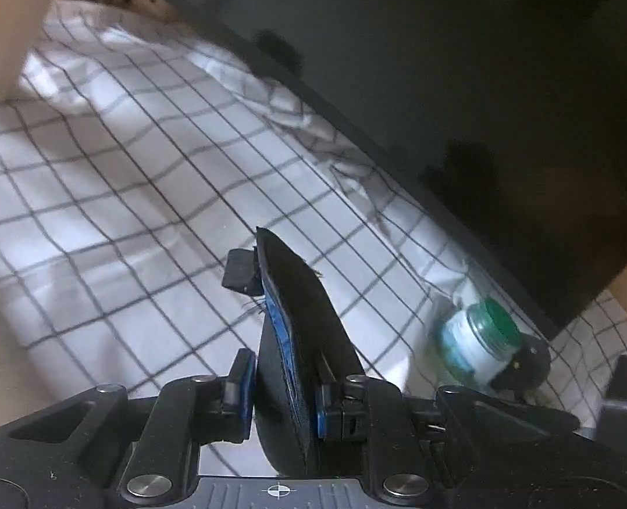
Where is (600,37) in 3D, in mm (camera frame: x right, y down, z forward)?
(316, -233, 355)

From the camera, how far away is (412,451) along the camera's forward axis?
7.2 cm

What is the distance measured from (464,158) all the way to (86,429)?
18.87 inches

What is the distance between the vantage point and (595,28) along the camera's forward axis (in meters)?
0.35

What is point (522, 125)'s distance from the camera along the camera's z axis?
0.43 m

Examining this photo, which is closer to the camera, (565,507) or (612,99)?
(565,507)

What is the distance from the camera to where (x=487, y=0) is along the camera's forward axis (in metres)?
0.40

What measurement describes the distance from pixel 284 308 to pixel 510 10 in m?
0.45

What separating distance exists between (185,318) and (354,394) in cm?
17.7

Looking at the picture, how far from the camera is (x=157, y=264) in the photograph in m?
0.27

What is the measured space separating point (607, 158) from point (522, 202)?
11.6 centimetres

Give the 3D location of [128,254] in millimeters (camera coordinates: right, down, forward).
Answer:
(-118, 0, 262)

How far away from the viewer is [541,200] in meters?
0.44

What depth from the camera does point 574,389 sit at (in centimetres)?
53.2

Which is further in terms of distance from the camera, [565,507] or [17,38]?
[17,38]

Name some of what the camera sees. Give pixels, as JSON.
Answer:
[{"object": "dark monitor", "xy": [451, 74]}]

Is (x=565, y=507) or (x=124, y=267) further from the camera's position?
(x=124, y=267)

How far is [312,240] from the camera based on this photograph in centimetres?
37.0
